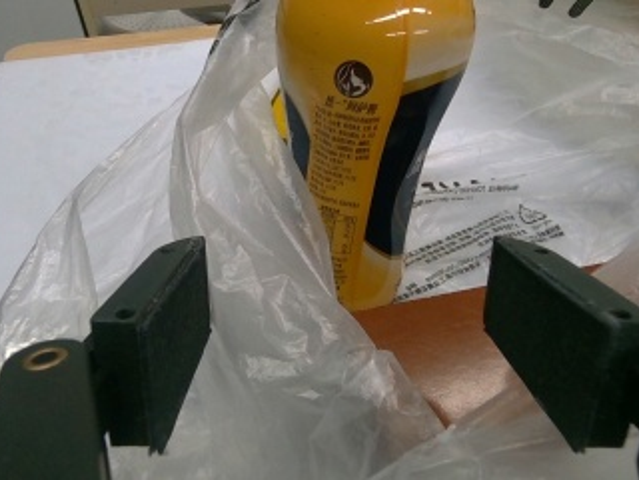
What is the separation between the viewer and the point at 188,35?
441 millimetres

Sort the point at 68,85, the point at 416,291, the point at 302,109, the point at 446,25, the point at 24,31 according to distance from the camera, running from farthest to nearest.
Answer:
the point at 24,31, the point at 68,85, the point at 416,291, the point at 302,109, the point at 446,25

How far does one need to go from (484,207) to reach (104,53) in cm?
34.9

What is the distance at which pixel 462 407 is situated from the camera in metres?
0.098

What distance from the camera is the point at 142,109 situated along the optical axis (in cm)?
31.6

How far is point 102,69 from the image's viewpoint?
0.358 m

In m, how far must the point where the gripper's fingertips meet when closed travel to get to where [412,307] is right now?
0.037

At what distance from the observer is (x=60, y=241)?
21.2 centimetres

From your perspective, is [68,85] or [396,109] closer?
[396,109]

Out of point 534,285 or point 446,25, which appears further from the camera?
point 446,25

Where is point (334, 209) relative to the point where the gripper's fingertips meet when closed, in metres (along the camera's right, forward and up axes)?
(0.000, 0.042, 0.017)

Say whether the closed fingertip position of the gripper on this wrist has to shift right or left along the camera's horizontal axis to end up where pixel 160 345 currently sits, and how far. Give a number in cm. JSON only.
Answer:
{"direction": "left", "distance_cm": 3.2}

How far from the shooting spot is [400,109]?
0.409ft

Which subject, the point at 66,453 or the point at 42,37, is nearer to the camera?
the point at 66,453

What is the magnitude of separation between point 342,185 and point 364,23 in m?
0.052

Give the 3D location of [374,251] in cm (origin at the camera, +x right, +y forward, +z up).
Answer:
(2.1, 17.0, -0.4)

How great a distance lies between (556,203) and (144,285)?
255mm

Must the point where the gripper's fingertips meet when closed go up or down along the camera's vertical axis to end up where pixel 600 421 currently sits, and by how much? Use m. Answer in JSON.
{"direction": "down", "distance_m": 0.023}

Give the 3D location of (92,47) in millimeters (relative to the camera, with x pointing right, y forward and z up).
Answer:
(-230, 425, 196)

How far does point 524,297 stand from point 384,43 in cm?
7.1

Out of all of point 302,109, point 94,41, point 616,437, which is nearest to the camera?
point 616,437

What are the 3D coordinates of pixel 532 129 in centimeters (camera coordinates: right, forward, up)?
(14.8, 30.7, 7.8)

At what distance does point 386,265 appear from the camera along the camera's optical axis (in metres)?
0.179

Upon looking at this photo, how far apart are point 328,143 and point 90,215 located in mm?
157

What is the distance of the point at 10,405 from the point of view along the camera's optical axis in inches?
2.07

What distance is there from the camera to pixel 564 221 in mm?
253

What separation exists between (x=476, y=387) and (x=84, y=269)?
0.590 feet
